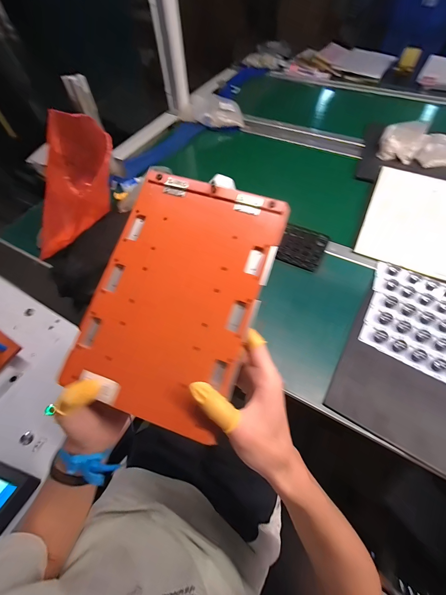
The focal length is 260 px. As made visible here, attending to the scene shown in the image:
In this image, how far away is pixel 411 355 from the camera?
46.2 cm

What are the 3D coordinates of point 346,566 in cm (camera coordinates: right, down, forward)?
(13.5, 29.3, 27.9)

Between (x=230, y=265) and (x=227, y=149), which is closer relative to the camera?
(x=230, y=265)

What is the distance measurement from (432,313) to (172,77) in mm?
1128

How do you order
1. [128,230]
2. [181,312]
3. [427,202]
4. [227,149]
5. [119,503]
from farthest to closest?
[227,149] > [427,202] > [119,503] > [128,230] > [181,312]

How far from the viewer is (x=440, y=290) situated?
0.532 meters

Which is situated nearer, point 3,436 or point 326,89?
point 3,436

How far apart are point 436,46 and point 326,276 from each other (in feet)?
7.940

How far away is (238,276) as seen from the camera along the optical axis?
0.260 m

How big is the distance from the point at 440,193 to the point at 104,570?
1.058 meters

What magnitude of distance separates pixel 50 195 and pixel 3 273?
2.190ft

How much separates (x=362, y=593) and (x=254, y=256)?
38.5 cm

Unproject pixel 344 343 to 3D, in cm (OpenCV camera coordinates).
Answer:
(23.3, 8.7, 48.8)

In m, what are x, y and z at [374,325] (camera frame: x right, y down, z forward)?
(0.297, 0.055, 0.502)

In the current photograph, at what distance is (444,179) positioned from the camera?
2.396 feet

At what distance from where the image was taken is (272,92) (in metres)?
1.215

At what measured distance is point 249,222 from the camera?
10.65 inches

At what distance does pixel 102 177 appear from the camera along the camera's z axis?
55.4 centimetres

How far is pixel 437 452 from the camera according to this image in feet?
1.319

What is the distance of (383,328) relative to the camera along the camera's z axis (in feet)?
1.627

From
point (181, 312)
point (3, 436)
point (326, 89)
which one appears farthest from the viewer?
point (326, 89)

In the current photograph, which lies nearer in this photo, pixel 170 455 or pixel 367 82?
pixel 170 455

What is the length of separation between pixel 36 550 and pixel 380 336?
0.583m
